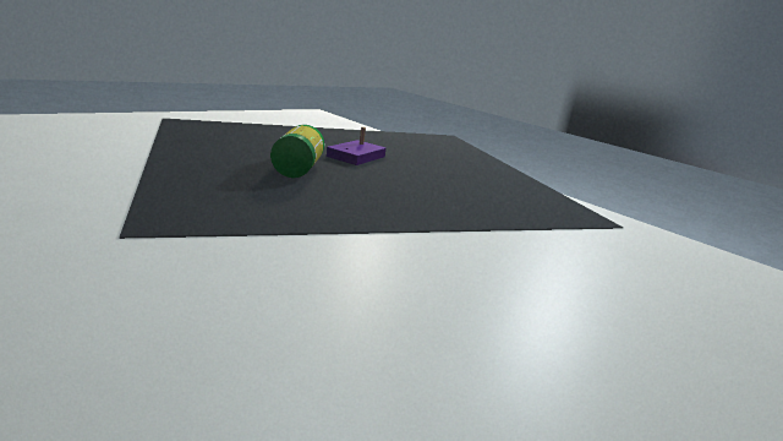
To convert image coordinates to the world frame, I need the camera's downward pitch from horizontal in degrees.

22

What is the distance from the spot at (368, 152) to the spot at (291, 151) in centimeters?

14

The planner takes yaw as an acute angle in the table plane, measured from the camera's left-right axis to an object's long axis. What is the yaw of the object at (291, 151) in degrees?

87

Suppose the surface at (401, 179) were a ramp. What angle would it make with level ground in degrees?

0

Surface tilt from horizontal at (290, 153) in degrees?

90

